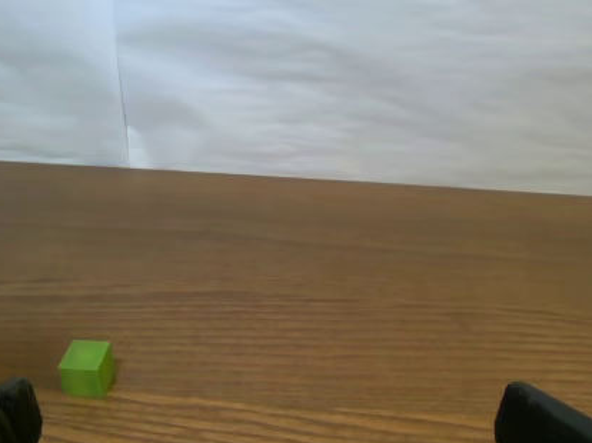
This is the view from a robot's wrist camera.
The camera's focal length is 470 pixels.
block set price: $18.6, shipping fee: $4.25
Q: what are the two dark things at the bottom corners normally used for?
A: gripping and picking up objects
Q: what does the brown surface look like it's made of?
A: wood, or a wood-look finish
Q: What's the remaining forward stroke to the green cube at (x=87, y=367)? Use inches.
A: 6.2
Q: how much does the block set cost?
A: $18.6
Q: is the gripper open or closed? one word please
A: open
